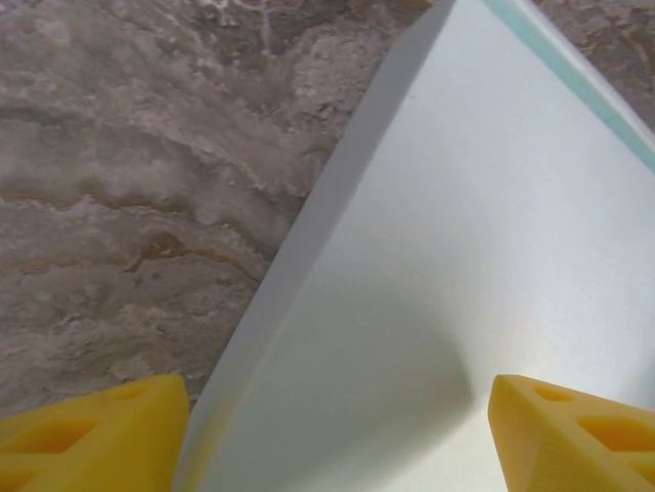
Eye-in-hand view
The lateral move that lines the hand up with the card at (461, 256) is 1.2 inches right.
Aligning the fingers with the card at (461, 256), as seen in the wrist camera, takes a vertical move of 1.1 inches up.
